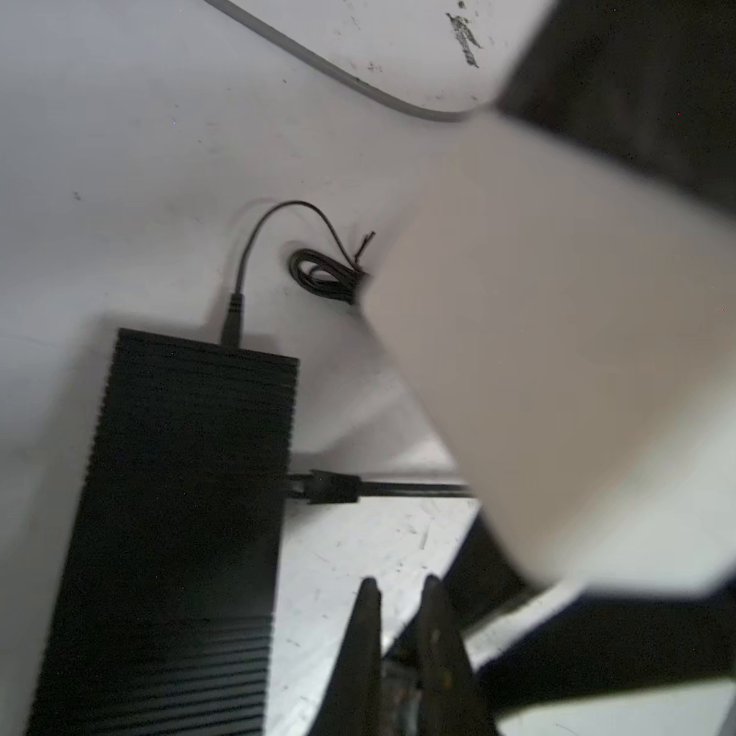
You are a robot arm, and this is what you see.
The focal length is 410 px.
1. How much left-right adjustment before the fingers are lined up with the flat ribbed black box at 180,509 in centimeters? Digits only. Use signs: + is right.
-7.3
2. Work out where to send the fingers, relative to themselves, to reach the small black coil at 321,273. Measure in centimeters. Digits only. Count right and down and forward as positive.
(-3.7, -2.8, +15.0)
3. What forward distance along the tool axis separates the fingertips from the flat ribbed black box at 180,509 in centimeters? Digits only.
4.4
